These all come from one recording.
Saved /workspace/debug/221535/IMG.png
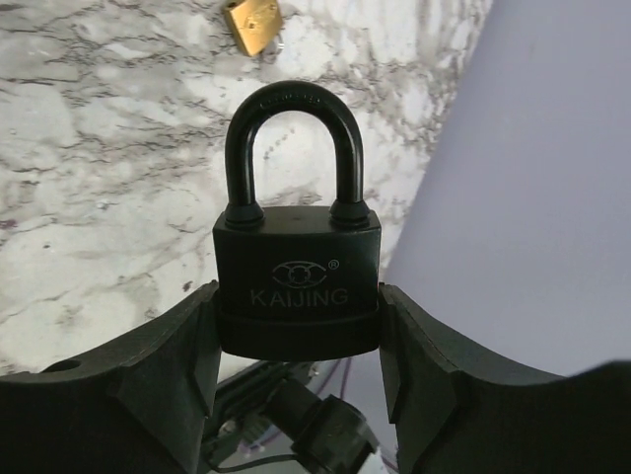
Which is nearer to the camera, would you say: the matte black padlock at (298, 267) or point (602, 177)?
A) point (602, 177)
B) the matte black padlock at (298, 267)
B) the matte black padlock at (298, 267)

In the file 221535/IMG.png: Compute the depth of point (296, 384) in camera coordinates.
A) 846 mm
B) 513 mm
B) 513 mm

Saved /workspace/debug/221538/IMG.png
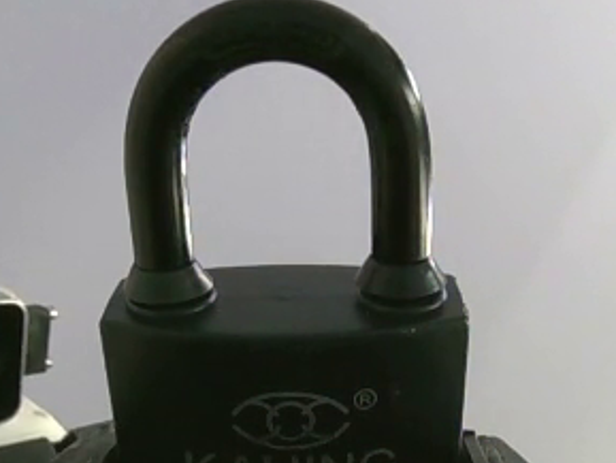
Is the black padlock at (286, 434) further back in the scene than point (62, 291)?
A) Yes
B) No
B) No

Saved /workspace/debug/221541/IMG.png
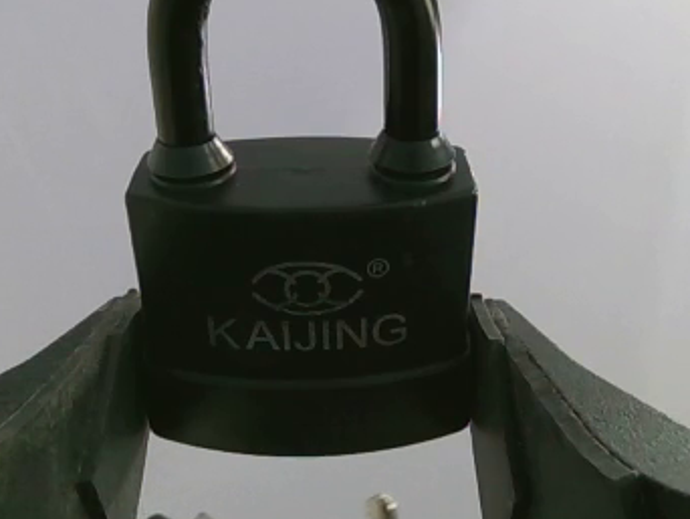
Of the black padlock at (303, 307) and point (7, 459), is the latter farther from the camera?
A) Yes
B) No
B) No

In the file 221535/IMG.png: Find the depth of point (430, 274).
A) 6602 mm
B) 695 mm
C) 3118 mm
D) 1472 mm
B) 695 mm

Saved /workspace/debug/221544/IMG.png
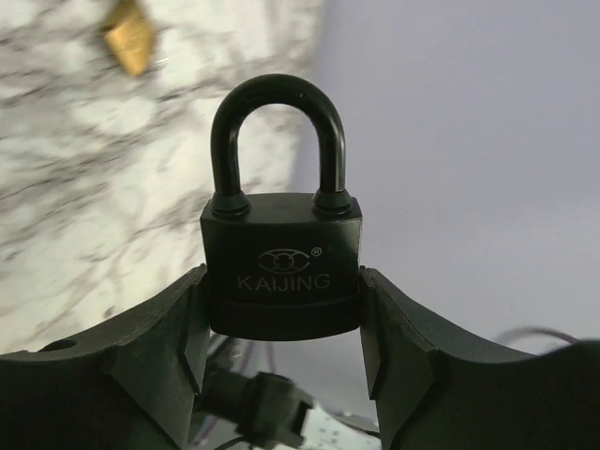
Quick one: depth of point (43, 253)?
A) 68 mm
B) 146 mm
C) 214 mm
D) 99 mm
C) 214 mm

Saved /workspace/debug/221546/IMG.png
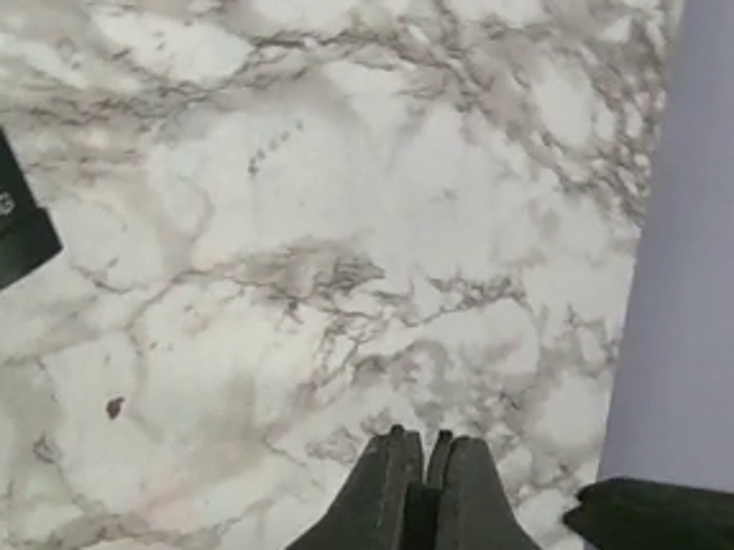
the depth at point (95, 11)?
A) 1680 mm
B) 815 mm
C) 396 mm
C) 396 mm

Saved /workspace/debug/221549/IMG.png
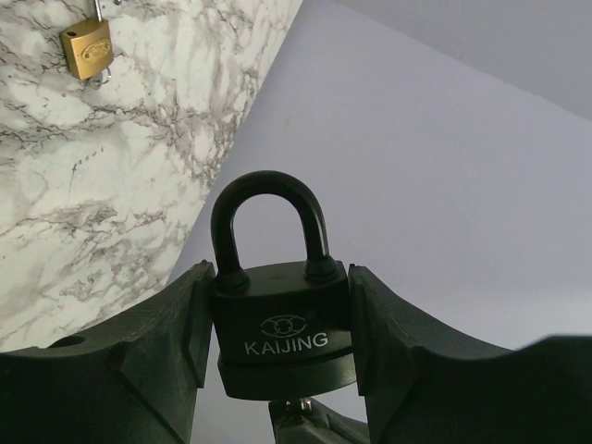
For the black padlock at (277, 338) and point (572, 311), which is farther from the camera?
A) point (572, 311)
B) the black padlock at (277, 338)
A) point (572, 311)

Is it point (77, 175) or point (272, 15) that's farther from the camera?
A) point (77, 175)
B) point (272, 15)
B) point (272, 15)

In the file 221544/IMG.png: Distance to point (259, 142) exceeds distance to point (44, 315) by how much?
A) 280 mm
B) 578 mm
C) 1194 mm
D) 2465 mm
A) 280 mm

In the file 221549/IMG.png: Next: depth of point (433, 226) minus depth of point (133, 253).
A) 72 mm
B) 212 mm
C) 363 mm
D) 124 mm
B) 212 mm

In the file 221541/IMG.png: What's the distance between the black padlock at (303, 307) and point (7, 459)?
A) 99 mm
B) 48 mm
B) 48 mm

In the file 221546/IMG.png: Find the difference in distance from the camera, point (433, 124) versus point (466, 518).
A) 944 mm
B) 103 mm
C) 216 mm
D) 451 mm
D) 451 mm

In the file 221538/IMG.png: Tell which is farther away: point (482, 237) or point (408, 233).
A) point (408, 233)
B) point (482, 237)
B) point (482, 237)

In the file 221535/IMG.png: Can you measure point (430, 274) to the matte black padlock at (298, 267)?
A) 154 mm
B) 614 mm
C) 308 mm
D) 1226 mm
B) 614 mm

